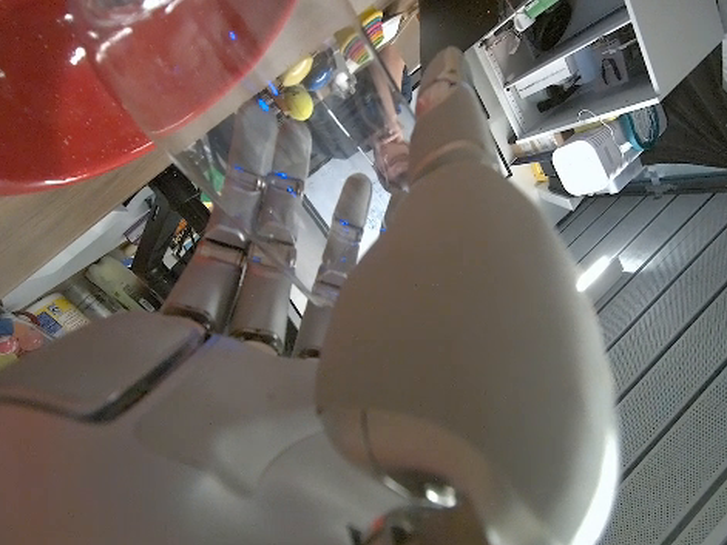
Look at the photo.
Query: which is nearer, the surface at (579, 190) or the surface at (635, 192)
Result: the surface at (579, 190)
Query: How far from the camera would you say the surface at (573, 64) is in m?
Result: 1.84m
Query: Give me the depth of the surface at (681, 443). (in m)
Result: 1.16m
